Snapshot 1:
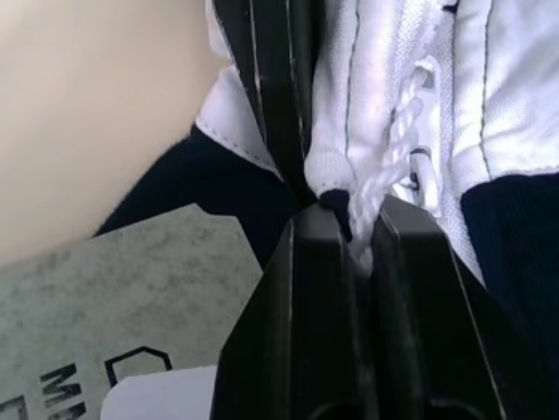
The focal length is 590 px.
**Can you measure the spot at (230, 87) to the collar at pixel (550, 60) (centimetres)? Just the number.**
6.4

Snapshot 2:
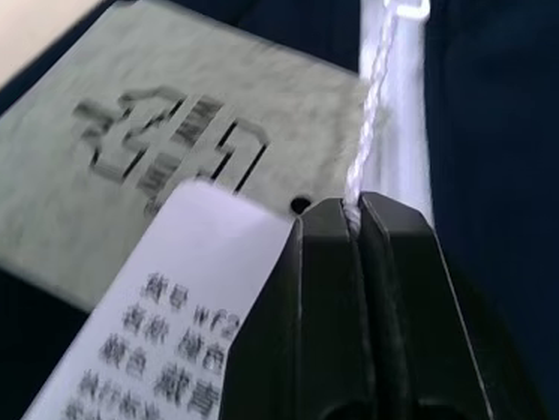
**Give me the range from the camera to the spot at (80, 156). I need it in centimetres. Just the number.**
11.3

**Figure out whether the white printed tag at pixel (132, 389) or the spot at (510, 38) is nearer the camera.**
white printed tag at pixel (132, 389)

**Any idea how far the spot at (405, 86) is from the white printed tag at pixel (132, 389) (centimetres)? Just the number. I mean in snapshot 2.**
7.5

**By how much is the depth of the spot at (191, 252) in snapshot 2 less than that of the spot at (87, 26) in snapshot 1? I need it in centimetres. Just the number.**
4.8

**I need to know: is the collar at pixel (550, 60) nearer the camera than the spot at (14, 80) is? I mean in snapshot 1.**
Yes.

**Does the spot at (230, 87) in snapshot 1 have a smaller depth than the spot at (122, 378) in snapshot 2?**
No.

